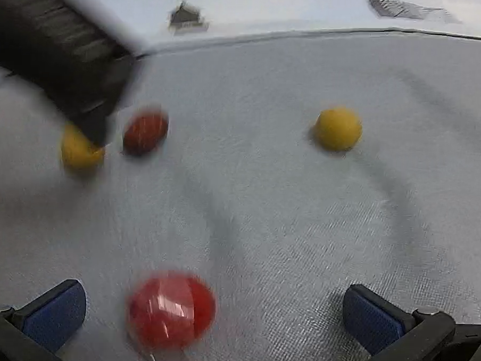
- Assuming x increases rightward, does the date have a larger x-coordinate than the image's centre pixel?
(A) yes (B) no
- (B)
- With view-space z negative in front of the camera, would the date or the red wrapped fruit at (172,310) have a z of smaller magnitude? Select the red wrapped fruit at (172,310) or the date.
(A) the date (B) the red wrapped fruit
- (B)
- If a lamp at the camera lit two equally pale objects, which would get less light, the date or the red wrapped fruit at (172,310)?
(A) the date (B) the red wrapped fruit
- (A)
